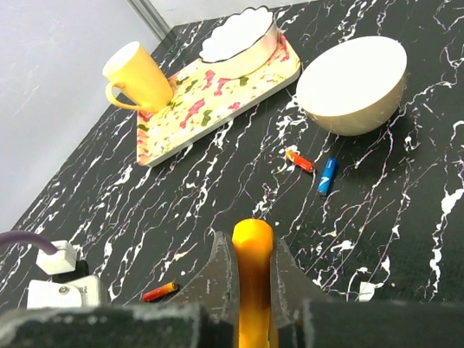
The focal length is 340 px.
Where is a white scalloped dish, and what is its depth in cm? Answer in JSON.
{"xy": [252, 39], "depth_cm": 55.7}
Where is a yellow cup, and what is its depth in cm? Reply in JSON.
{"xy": [131, 69], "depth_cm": 54.8}
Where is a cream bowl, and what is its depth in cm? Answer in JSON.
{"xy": [350, 88], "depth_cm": 37.7}
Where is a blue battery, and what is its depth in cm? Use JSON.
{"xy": [328, 172], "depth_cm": 36.4}
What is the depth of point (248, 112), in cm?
50.2
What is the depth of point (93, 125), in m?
0.74
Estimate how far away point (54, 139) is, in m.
0.71
